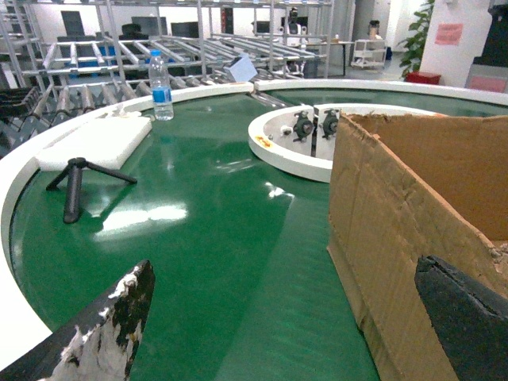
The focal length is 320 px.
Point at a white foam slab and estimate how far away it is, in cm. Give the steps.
Location: (96, 140)
Edge pixels: (36, 156), (144, 137)
Apparent size = √((144 − 36)² + (156 − 137)²) = 110 px
Actual size ≈ 26.0 cm
Depth = focal length × actual size / apparent size = 320 × 26.0 / 110 = 75.6 cm
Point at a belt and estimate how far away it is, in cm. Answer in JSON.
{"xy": [205, 238], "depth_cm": 50.9}
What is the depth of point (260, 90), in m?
1.51
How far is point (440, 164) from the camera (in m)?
0.41
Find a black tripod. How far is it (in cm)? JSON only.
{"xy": [75, 186], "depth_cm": 57.4}
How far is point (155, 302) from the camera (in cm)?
39.3
